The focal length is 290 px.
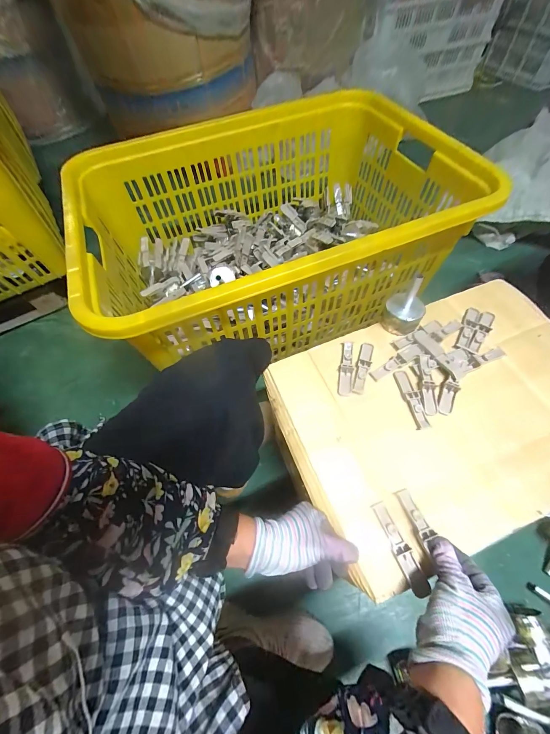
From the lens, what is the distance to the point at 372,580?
338mm

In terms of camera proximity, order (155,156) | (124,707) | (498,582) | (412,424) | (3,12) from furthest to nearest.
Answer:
1. (3,12)
2. (155,156)
3. (498,582)
4. (412,424)
5. (124,707)

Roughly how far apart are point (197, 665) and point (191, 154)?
0.965 m

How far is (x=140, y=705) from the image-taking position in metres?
0.256

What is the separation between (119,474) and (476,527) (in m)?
0.421

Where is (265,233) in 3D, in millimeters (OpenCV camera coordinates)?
(-29, -394, 843)

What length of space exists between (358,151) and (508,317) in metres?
0.749

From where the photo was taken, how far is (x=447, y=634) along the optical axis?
252 mm

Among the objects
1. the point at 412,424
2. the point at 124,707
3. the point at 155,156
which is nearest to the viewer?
the point at 124,707

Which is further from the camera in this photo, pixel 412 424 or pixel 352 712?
pixel 412 424

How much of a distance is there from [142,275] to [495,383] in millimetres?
854

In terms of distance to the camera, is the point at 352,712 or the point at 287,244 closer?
the point at 352,712

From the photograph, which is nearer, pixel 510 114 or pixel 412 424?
pixel 412 424

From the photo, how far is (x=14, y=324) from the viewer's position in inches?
35.05

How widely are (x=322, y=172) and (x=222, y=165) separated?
32.3cm

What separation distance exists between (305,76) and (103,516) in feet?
6.183

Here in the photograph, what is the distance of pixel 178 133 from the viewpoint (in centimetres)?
69.6

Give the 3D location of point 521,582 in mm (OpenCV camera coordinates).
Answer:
(475, 415, 550)

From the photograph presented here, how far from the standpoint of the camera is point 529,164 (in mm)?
1062

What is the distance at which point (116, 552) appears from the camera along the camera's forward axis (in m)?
0.262

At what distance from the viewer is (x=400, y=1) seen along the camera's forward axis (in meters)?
1.216

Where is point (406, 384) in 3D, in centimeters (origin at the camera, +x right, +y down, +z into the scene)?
(21.0, 2.9, 45.7)

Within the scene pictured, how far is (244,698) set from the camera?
280 mm
